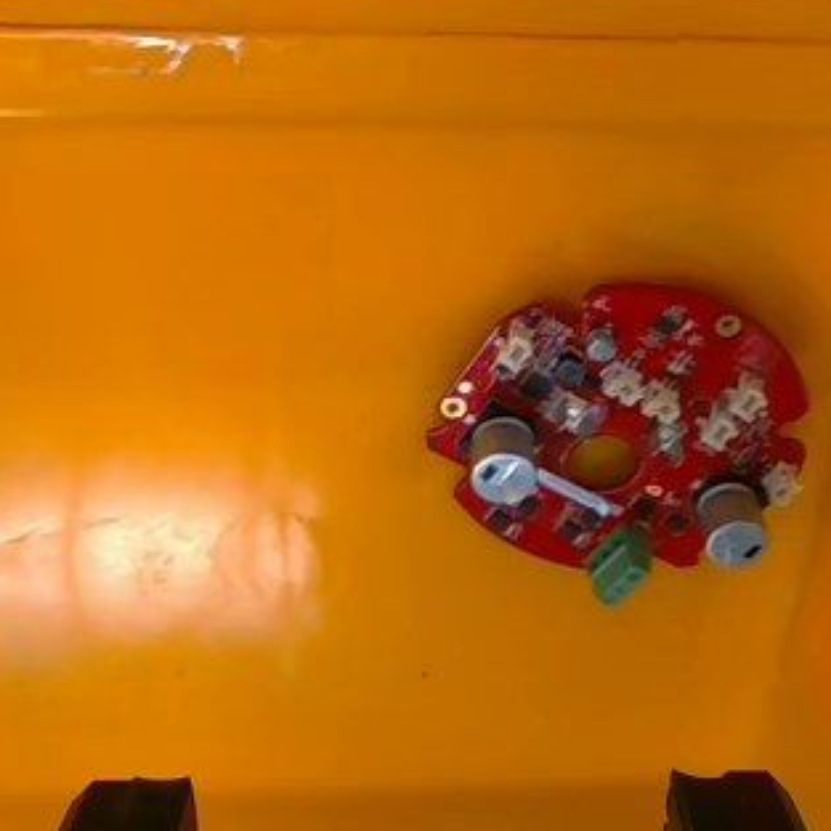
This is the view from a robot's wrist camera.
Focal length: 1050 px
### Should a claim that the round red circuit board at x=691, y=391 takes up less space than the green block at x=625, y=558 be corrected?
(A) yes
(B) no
A

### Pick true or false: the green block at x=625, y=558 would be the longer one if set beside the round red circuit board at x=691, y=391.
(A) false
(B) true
A

